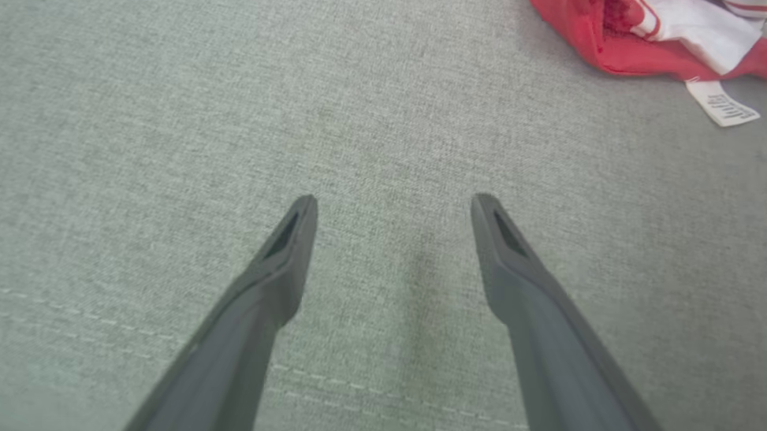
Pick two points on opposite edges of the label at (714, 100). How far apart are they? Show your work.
Actual size ≈ 3.4 cm
Endpoints: (690, 81), (743, 122)
Apparent size = √((743 − 690)² + (122 − 81)²) = 67 px
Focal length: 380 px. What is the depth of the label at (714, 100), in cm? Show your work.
Depth = focal length × actual size ÷ apparent size = 380 × 3.4 ÷ 67 = 19.3 cm
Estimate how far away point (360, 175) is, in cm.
14.8
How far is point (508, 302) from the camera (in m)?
0.080
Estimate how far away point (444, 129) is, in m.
0.162
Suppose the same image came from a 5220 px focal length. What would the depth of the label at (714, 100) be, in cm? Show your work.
Depth = focal length × actual size ÷ apparent size = 5220 × 3.4 ÷ 67 = 264.9 cm
